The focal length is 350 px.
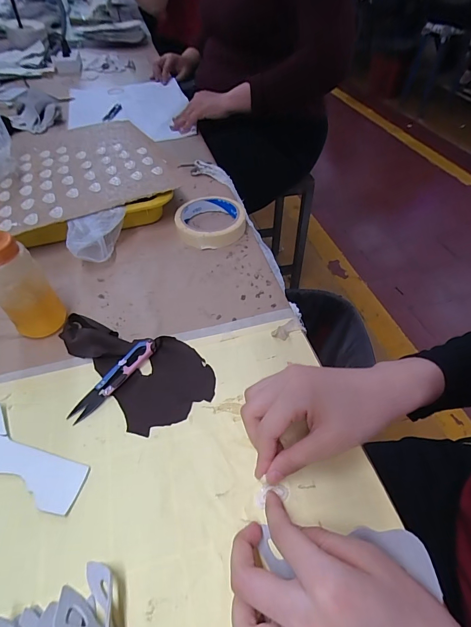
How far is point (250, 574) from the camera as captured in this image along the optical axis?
0.205 meters

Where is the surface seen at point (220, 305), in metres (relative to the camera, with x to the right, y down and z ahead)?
(-0.017, -0.009, 0.396)

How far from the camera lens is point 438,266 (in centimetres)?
148.8

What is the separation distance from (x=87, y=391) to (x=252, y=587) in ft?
0.696

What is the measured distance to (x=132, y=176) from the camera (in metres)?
0.501

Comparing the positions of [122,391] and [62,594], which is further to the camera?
[122,391]

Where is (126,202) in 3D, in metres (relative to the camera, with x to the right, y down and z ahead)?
(-0.145, -0.147, 0.459)

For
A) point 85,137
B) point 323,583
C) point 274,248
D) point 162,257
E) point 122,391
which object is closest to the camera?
point 323,583

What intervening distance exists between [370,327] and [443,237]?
69.0 centimetres

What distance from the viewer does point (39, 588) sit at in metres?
0.232

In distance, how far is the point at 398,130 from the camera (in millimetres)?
2350

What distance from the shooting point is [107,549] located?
246 mm

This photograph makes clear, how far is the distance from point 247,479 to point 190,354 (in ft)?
0.423

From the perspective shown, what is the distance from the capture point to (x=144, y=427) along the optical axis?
301mm

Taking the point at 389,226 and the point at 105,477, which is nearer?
the point at 105,477

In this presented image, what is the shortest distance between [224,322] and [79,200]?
26.6 centimetres

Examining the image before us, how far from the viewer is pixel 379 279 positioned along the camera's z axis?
4.811 ft

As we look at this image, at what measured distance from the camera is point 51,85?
105.7 centimetres

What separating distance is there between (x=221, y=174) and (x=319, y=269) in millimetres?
1045

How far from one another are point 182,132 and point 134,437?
0.699 meters

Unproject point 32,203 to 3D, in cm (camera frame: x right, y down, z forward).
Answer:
(-26.8, -14.5, 45.9)

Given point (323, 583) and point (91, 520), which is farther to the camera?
point (91, 520)

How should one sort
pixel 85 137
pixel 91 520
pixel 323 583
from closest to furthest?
pixel 323 583 → pixel 91 520 → pixel 85 137
